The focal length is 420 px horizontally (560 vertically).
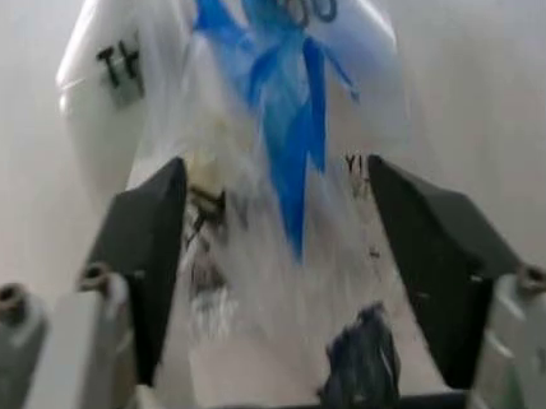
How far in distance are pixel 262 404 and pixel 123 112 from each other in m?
0.360

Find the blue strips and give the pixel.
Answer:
(276,98)

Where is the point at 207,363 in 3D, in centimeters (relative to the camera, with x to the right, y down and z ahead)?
(-9.2, 16.5, 57.5)

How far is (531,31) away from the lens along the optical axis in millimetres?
364

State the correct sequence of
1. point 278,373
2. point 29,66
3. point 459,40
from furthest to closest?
point 278,373 > point 29,66 > point 459,40

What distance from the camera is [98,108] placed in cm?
39.2

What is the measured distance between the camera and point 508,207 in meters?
0.424

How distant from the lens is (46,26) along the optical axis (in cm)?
44.3

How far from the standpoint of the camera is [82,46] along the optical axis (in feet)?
1.234

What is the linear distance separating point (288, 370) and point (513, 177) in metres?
0.310

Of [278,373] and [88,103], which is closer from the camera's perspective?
[88,103]

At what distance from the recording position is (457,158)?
0.415 m

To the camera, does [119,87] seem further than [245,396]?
No

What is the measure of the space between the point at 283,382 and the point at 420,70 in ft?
1.124

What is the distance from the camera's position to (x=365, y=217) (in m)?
0.407

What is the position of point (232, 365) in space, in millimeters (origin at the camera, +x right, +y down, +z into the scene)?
(-56, 164, 568)

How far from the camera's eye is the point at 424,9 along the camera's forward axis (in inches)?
14.63

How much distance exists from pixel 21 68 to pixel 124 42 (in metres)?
0.186
